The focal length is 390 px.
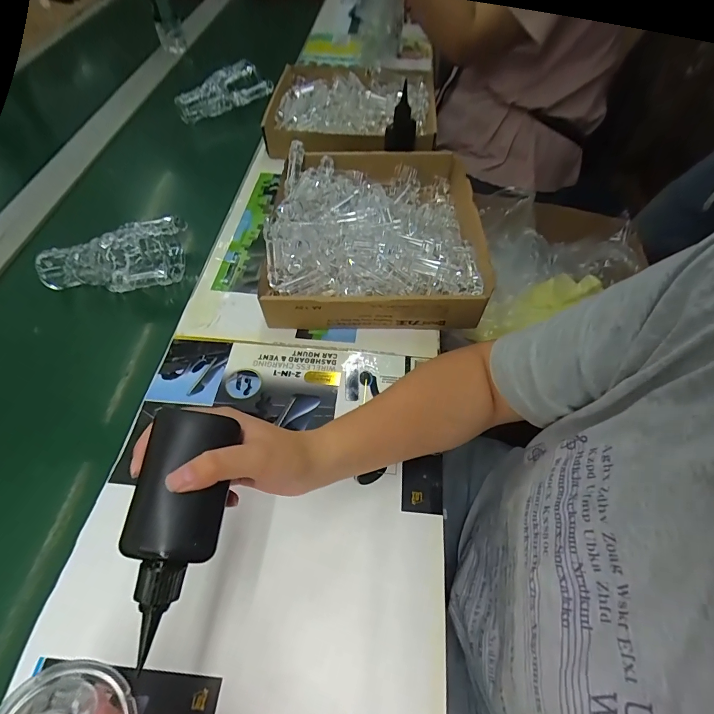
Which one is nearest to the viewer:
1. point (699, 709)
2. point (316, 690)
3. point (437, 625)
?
point (699, 709)

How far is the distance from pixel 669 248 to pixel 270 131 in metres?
0.71

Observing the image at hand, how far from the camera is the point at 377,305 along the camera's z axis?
1.511ft

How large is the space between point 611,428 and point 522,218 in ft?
1.75

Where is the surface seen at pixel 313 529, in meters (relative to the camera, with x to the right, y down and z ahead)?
(-0.043, 0.171, 0.384)

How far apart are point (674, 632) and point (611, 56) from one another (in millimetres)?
892

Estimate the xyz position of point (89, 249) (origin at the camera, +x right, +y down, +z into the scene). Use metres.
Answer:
(-0.357, -0.144, 0.520)

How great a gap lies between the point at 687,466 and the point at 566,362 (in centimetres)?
10.8

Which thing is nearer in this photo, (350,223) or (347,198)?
(350,223)

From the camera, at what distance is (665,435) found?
0.23 m

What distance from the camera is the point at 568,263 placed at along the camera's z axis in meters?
0.74

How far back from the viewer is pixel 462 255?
0.49m

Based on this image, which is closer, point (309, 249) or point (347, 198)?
point (309, 249)

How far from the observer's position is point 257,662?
1.061 ft

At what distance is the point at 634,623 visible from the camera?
216mm

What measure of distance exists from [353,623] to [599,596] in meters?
0.21

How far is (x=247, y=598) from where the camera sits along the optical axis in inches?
13.85

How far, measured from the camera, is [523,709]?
26.4cm

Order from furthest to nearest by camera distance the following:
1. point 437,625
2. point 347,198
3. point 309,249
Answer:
point 347,198 → point 309,249 → point 437,625

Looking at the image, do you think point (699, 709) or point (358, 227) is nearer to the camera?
point (699, 709)

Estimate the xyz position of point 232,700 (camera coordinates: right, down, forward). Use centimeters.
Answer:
(-9.7, 26.8, 30.3)

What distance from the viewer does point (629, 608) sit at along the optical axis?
22.1 cm

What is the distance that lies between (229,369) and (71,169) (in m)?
0.59
